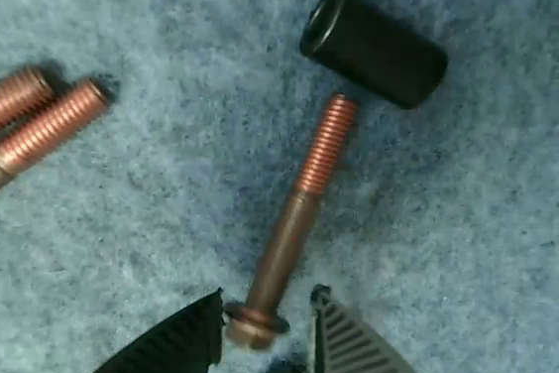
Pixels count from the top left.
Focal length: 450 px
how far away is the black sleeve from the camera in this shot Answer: 104 millimetres
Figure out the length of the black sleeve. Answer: 35 millimetres
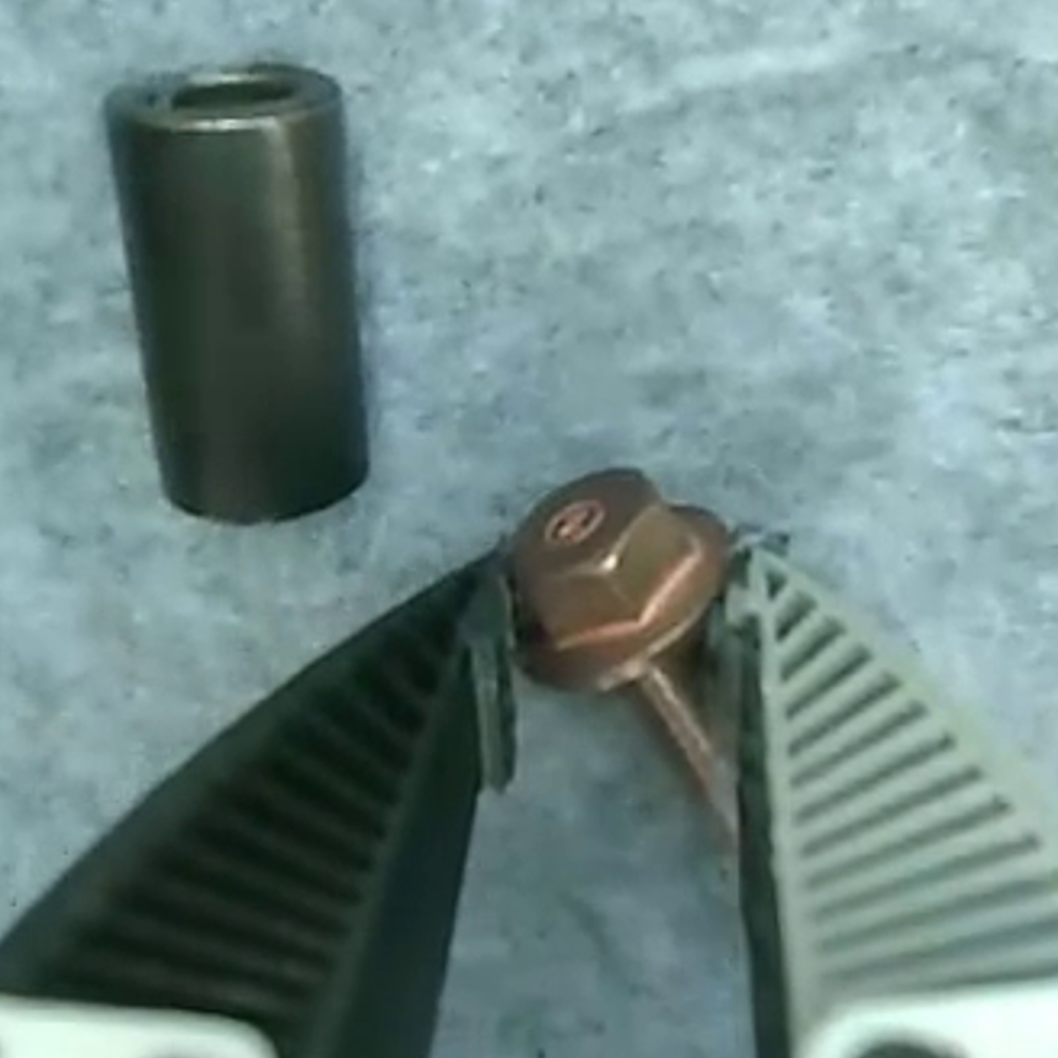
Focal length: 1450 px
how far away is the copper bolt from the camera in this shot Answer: 115 millimetres
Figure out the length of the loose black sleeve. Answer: 36 millimetres
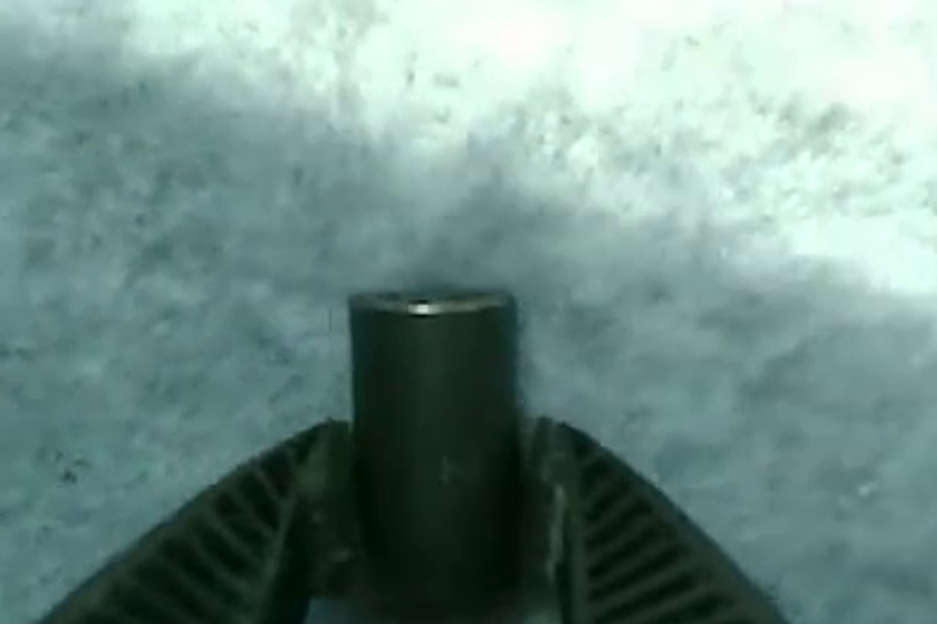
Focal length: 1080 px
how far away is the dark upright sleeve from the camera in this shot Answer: 108 millimetres
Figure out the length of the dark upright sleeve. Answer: 35 millimetres
